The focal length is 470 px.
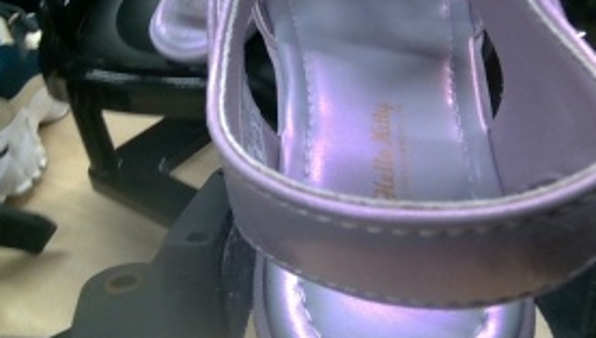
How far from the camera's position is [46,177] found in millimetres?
331

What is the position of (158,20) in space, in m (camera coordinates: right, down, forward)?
(-0.065, -0.070, 0.227)

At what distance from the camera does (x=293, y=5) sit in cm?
11.4

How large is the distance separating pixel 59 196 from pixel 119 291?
286mm

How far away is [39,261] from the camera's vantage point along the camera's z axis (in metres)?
0.277

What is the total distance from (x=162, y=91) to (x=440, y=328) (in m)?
0.170

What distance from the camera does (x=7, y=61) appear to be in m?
0.311

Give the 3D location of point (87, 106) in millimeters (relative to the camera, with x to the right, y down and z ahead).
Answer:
(-97, -29, 226)

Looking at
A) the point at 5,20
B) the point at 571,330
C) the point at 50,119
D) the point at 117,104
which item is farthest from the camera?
the point at 50,119

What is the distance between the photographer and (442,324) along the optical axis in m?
0.078

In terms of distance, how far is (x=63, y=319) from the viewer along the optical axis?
24.7cm

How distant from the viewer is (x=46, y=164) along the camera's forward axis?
13.42 inches

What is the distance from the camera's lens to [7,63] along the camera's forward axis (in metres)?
0.311

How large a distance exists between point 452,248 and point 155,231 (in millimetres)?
263

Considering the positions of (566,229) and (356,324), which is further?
(356,324)

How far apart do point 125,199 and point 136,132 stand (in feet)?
0.274

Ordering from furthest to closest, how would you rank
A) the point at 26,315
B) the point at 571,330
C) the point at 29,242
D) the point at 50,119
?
1. the point at 50,119
2. the point at 29,242
3. the point at 26,315
4. the point at 571,330

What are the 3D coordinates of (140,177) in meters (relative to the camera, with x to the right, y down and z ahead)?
(-0.099, 0.005, 0.310)

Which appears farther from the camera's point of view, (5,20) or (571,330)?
(5,20)

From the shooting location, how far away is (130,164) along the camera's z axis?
0.319 m

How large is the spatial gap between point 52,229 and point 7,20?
14.9 centimetres

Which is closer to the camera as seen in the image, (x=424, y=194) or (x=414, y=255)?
(x=414, y=255)

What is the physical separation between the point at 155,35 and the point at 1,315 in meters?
0.162
